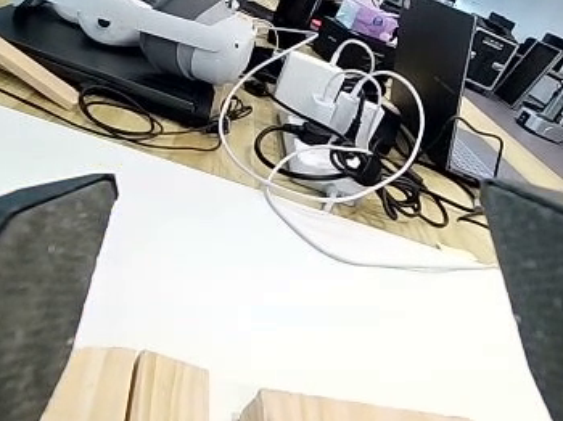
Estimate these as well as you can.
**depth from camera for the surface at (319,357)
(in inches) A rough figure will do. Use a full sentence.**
Relative to the camera, the surface at (319,357) sits at a depth of 12 in.

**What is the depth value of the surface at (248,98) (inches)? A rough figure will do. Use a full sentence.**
The surface at (248,98) appears at a camera distance of 27 in.

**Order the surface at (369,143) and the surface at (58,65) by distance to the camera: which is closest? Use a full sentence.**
Measured from the camera, the closer of the surface at (369,143) and the surface at (58,65) is the surface at (58,65).

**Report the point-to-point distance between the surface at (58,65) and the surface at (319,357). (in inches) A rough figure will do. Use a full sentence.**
Going straight from the surface at (58,65) to the surface at (319,357) covers 15 in.

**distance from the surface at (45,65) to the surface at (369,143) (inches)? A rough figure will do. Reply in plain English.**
Straight-line distance, the surface at (45,65) to the surface at (369,143): 15 in.

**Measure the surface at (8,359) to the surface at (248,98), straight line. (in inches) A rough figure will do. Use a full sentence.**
As the crow flies, the surface at (8,359) to the surface at (248,98) is 25 in.

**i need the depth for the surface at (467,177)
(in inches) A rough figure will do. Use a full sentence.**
Looking through the camera, the surface at (467,177) is about 31 in away.

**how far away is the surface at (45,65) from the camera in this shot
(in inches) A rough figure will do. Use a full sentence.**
The distance from the camera to the surface at (45,65) comes out to 20 in.

